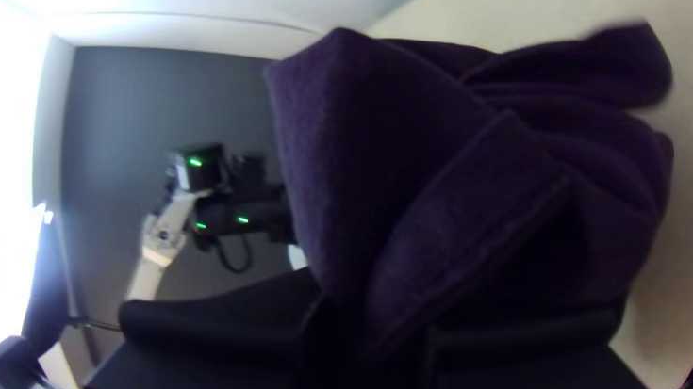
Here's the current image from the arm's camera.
the surface at [205, 206] or the surface at [240, 40] nearer to camera Answer: The surface at [205, 206].
Range to the surface at [123, 178] in feet? No need to be exact. Answer: About 4 feet.
What is the depth value of the surface at [320, 35] in feet? No need to be exact. Answer: About 4 feet.
which one is more distant the surface at [275, 263] or the surface at [602, 13] Answer: The surface at [275, 263].
So how far away from us is the surface at [244, 41] in this picture in feet? No need to be exact. Answer: About 4 feet.
What is the distance between the surface at [123, 178] and the surface at [205, 206], measured point to point in feet? No need to be exact. Answer: About 4 feet.
